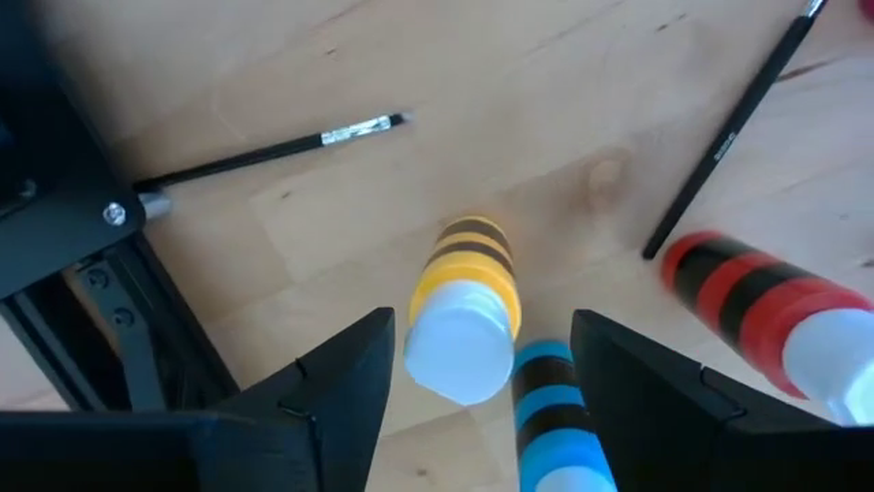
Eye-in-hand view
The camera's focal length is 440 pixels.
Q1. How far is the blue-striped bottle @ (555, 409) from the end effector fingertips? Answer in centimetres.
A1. 7.1 cm away.

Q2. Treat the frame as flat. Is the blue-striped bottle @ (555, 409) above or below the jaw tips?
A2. In the frame, the blue-striped bottle @ (555, 409) is below the jaw tips.

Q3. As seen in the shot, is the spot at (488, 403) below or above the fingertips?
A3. In the shot, the spot at (488, 403) is below the fingertips.

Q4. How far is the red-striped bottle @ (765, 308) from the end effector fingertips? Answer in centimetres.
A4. 8.8 cm away.

